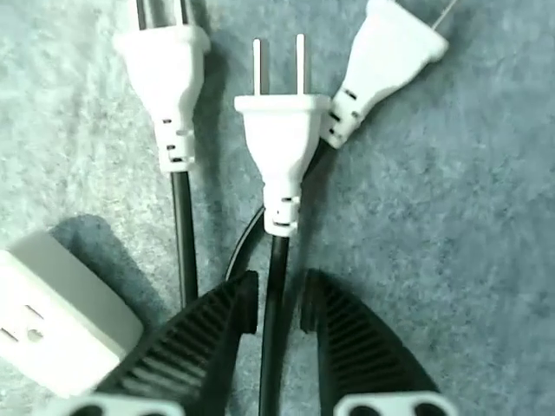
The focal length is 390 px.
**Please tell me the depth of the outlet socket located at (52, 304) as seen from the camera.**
11.6 centimeters.

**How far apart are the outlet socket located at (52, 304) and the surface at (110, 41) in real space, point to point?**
8.3 centimeters.

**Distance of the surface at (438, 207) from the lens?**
12.4 centimeters.

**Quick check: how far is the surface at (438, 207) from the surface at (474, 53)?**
4.7 centimeters.

